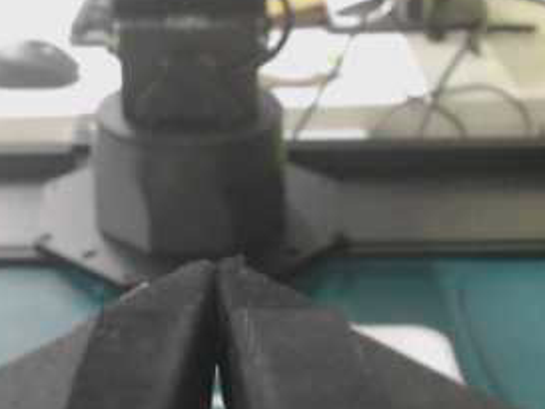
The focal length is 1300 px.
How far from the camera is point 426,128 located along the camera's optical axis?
1205 millimetres

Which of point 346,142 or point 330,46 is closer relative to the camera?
point 346,142

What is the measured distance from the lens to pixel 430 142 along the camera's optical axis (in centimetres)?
97.1

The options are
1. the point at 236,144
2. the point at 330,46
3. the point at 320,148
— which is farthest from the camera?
the point at 330,46

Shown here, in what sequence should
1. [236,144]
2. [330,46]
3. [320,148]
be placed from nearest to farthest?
[236,144], [320,148], [330,46]

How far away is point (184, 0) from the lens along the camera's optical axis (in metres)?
0.783

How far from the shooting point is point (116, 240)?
807 mm

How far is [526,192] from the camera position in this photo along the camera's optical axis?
3.049 feet

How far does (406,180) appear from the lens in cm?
94.0

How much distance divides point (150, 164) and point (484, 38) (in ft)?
2.345

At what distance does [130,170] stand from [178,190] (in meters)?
0.033

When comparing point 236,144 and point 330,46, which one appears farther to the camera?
point 330,46

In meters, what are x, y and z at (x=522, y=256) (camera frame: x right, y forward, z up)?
(0.159, 0.839, -0.033)

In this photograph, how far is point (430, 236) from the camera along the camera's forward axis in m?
0.862

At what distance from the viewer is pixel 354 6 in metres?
1.439

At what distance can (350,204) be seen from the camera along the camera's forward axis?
2.958ft

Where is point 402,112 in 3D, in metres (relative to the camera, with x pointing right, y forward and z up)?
(0.120, 1.218, 0.085)

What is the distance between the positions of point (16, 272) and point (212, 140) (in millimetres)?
146

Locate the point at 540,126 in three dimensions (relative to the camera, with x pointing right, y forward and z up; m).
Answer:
(0.247, 1.225, 0.072)

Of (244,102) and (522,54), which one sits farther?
(522,54)

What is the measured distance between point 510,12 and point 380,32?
0.193 metres

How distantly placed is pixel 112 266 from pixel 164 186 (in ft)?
0.190

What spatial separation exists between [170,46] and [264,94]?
0.262 feet
